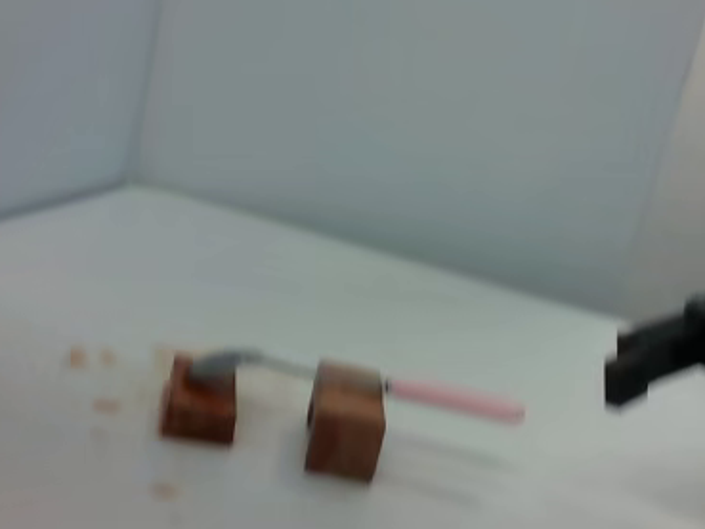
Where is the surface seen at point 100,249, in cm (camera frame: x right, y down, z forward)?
(-17.2, -1.1, 78.9)

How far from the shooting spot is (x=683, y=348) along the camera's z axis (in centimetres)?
42.8

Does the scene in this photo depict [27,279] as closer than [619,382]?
No

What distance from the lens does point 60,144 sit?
868mm

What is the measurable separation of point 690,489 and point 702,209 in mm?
1222

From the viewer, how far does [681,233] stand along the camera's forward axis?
1.765 m

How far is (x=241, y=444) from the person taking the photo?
0.526m

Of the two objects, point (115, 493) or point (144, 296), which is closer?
point (115, 493)

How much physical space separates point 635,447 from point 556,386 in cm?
8.4

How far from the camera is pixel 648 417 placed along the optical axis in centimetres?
69.0

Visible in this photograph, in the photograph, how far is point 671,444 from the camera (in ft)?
2.145

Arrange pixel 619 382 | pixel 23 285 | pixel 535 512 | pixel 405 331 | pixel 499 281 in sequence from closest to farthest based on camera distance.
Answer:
pixel 619 382 < pixel 535 512 < pixel 23 285 < pixel 405 331 < pixel 499 281

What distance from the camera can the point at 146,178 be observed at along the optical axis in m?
1.012

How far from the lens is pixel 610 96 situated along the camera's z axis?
0.916m

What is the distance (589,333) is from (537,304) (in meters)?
0.059

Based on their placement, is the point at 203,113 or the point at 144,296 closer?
the point at 144,296

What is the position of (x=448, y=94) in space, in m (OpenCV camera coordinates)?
(0.076, -0.137, 0.943)

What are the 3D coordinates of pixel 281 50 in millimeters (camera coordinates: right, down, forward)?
(-59, -178, 969)

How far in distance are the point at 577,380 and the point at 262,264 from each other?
243 millimetres

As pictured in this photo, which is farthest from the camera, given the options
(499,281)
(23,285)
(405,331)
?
(499,281)

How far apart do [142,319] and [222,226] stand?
10.67 inches

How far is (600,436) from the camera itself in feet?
2.100

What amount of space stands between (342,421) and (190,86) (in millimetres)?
561
